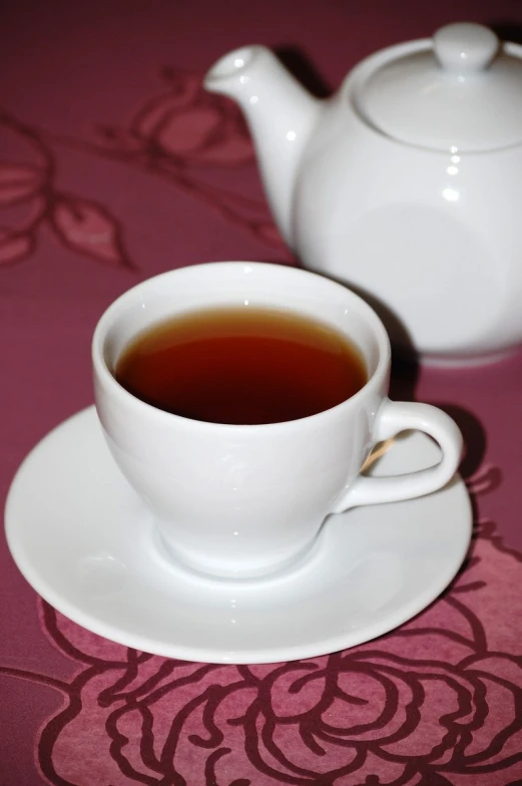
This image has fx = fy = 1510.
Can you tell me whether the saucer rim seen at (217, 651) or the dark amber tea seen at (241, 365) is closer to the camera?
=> saucer rim
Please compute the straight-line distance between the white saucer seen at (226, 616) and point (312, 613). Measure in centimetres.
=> 2.5
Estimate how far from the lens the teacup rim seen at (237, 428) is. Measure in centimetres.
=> 42.7
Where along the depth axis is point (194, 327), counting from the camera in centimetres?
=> 50.9
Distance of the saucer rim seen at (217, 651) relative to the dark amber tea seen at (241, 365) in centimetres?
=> 11.0
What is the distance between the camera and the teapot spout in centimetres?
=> 57.7
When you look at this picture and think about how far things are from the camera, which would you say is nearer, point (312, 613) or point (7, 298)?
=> point (312, 613)
